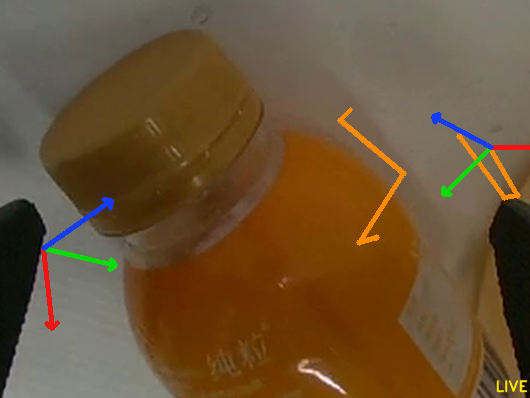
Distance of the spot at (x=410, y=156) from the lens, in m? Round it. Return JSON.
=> {"result_m": 0.19}
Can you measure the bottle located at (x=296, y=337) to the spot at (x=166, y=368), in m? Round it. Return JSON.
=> {"result_m": 0.03}
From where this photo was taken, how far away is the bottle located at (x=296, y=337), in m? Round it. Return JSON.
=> {"result_m": 0.14}
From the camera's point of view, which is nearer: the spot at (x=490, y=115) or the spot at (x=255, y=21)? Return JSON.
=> {"result": "spot at (x=255, y=21)"}
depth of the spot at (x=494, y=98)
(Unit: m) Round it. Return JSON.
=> {"result_m": 0.19}
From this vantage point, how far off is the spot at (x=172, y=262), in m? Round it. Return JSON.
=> {"result_m": 0.14}
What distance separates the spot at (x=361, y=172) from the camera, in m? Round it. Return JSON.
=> {"result_m": 0.16}
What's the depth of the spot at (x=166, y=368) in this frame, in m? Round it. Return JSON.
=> {"result_m": 0.15}
